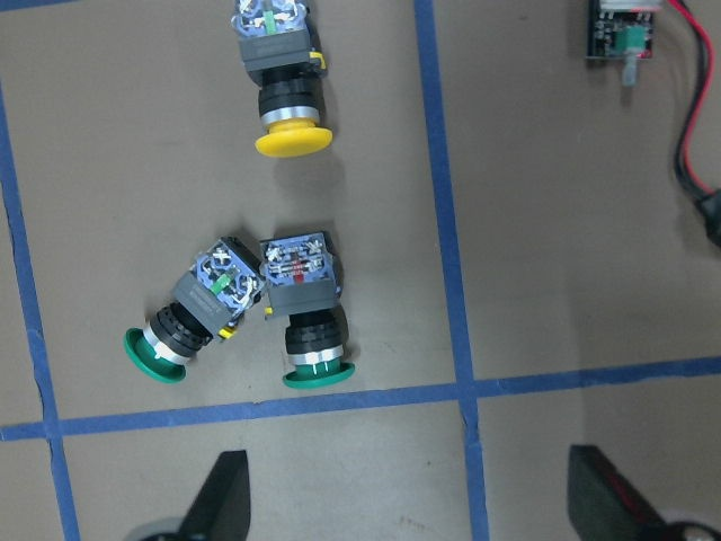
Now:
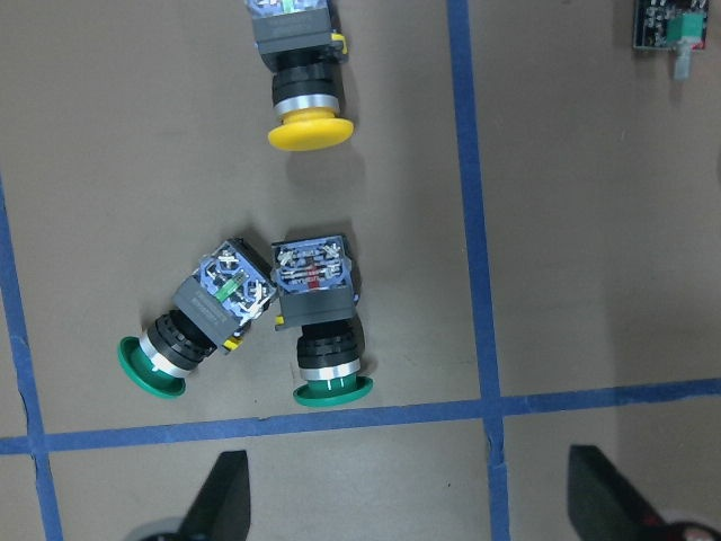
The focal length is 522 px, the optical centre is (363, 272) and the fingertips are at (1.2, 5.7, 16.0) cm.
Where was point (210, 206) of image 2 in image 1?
[205, 208]
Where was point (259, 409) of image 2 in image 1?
[253, 394]
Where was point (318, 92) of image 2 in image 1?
[299, 105]
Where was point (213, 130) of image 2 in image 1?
[207, 139]
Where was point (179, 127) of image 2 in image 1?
[176, 138]
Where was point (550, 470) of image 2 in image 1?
[522, 448]
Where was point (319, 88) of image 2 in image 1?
[300, 100]
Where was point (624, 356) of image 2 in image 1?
[587, 341]
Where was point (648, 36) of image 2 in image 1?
[598, 47]
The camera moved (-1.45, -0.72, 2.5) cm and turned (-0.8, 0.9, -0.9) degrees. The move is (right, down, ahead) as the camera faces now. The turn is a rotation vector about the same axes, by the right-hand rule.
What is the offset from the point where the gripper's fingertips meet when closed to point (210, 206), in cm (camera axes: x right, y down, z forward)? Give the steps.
Same point in image 1: (205, 208)
Lens distortion: small
Corrected for the turn = (205, 208) rotated by (0.8, -0.9, 0.9) degrees = (197, 198)
Disparity in x = 197 − 210 = -13 px
Pixels from centre = 197 − 363 = -166 px
Depth = (focal length × move right − pixels from centre × move ahead) ÷ disparity = (522 × (-1.45) − (-166) × 2.5) ÷ (-13) = (-756.9 − (-415)) ÷ (-13) = -341.9 ÷ (-13) = 26.3 cm
Right of the camera = (x − centre x) × depth ÷ focal length = (210 − 363) × 26.3 ÷ 522 = -7.7 cm
Down from the camera = (y − centre y) × depth ÷ focal length = (206 − 272) × 26.3 ÷ 522 = -3.3 cm
From the fingertips = (right, down, depth) − fingertips = (-7.7, -3.3, 26.3) − (1.2, 5.7, 16.0) = (-8.9, -9.0, 10.3) cm
Between the fingers? no
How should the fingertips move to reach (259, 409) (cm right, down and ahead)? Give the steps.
Same point in image 1: (253, 394)
Lens distortion: small
Corrected for the turn = (253, 394) rotated by (0.8, -0.9, 0.9) degrees = (243, 385)
Disparity in y = 385 − 409 = -24 px
Pixels from centre = 385 − 272 = 113 px
Depth = (focal length × move down − pixels from centre × move ahead) ÷ disparity = (522 × (-0.72) − 113 × 2.5) ÷ (-24) = (-375.84 − 282.5) ÷ (-24) = -658.34 ÷ (-24) = 27.4 cm
Right of the camera = (x − centre x) × depth ÷ focal length = (259 − 363) × 27.4 ÷ 522 = -5.5 cm
Down from the camera = (y − centre y) × depth ÷ focal length = (409 − 272) × 27.4 ÷ 522 = 7.2 cm
From the fingertips = (right, down, depth) − fingertips = (-5.5, 7.2, 27.4) − (1.2, 5.7, 16.0) = (-6.7, 1.5, 11.4) cm
Between the fingers? no
